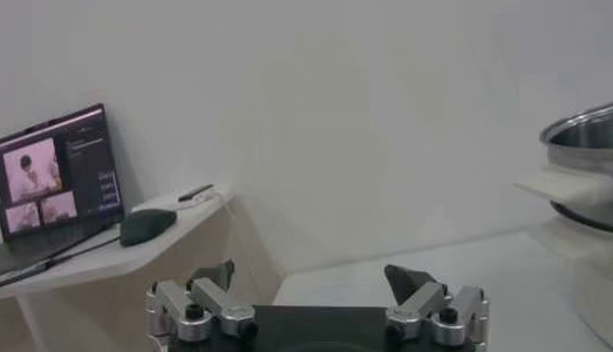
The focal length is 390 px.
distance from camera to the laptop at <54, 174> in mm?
871
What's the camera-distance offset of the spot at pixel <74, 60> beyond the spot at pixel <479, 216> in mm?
116
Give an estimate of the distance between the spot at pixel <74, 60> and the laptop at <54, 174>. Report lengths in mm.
264
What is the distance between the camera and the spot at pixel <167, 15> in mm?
777
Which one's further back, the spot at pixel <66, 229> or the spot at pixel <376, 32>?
spot at pixel <66, 229>
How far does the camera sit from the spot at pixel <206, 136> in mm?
806
